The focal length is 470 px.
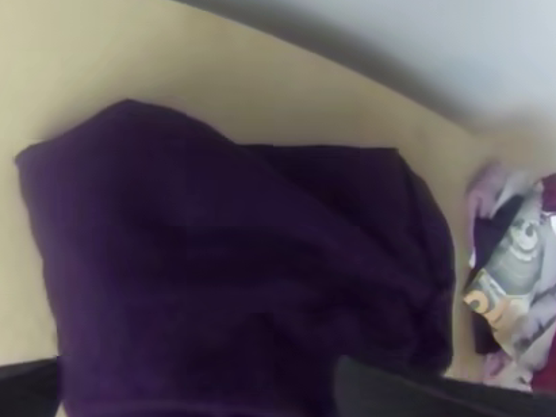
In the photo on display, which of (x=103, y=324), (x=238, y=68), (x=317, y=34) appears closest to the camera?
(x=103, y=324)

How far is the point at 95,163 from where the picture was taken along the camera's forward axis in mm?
208

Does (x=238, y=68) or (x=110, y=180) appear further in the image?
(x=238, y=68)

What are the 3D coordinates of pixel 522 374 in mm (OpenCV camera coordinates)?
(359, 221, 571)

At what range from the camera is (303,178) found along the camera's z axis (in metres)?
0.302

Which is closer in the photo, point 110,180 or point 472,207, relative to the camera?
point 110,180

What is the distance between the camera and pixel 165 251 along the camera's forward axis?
202mm

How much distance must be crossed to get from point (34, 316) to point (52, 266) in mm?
45

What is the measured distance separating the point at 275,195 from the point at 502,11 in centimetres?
45.4

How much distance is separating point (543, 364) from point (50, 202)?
62.7 cm

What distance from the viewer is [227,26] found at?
0.349m

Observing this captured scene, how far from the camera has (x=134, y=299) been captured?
19.6 cm

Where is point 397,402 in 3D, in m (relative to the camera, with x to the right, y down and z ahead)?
(0.024, 0.036, 0.081)

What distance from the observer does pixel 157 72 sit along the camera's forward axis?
29.8 centimetres

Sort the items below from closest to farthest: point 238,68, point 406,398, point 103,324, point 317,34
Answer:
1. point 406,398
2. point 103,324
3. point 238,68
4. point 317,34

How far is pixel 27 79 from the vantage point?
235mm

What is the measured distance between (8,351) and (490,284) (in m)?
0.553

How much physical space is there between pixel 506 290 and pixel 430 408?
0.564 m

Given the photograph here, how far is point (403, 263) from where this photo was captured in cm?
33.2

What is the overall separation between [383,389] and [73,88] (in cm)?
24.7

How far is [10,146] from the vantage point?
0.739 ft

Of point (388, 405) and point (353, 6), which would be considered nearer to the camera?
point (388, 405)

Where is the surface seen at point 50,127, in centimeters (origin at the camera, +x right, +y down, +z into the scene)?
(-12.8, -4.9, 24.3)
